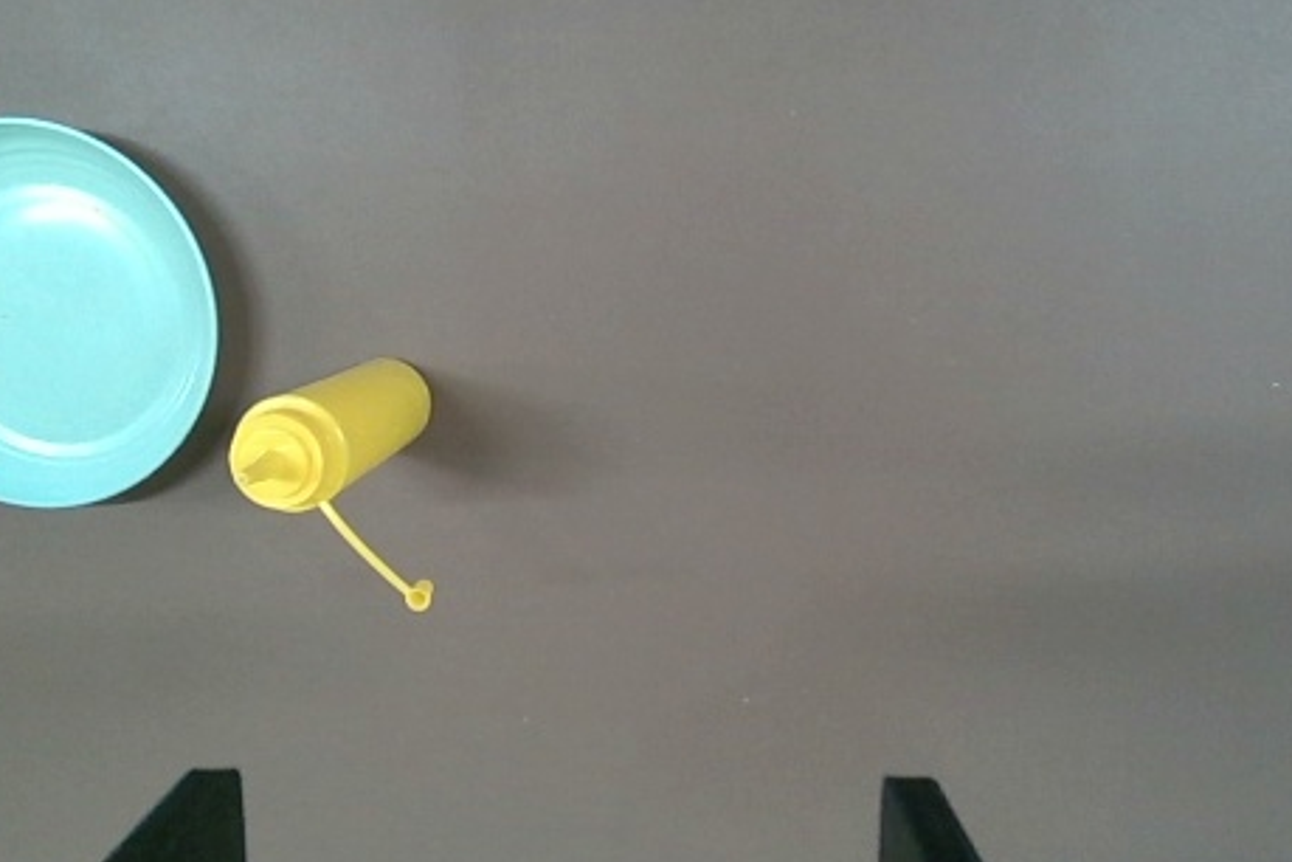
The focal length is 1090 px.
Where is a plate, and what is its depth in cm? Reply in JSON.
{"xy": [26, 294], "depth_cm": 56.8}
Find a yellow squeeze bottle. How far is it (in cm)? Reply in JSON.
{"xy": [319, 435], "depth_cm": 42.9}
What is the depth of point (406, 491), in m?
0.581
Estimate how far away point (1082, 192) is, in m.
0.533
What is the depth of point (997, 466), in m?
0.558
